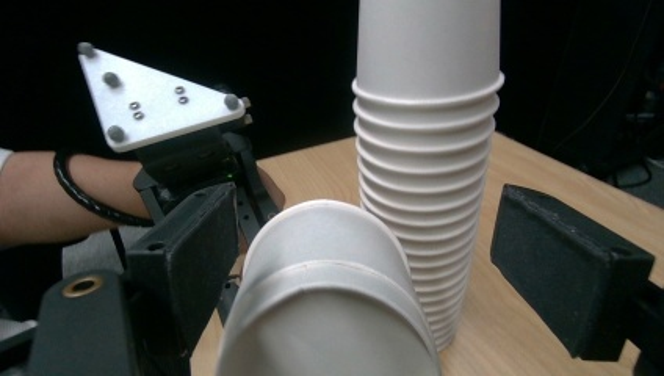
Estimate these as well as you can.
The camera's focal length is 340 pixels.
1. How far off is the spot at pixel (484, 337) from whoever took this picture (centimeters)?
32 centimeters from the camera.
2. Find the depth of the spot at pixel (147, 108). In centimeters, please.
16 centimeters from the camera.
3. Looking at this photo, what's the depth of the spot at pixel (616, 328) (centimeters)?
About 7 centimeters from the camera.
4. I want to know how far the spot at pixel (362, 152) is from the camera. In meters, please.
Around 0.22 meters.
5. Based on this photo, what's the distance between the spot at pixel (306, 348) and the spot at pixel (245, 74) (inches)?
Looks like 31 inches.
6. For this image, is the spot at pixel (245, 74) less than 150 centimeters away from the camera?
Yes
